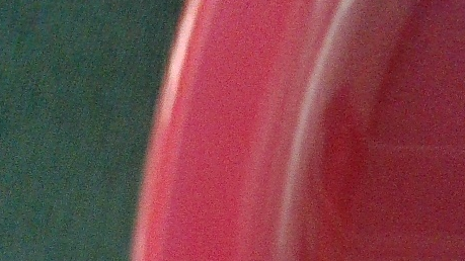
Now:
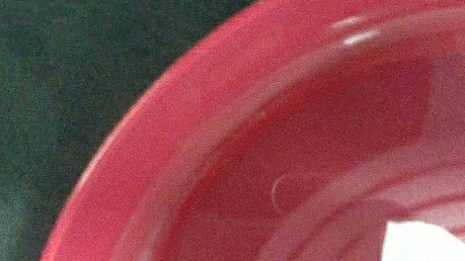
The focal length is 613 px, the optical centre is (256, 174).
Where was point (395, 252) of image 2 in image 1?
out of view
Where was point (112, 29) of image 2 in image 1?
out of view
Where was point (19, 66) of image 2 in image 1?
out of view
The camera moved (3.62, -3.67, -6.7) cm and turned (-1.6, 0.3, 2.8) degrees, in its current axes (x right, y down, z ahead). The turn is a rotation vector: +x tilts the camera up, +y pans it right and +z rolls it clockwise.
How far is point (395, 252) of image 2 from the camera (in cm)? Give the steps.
In image 1: out of view, so can't triangulate
Estimated depth: about 12.9 cm
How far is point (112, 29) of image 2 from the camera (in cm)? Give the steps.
In image 1: out of view, so can't triangulate
Estimated depth: about 13.3 cm
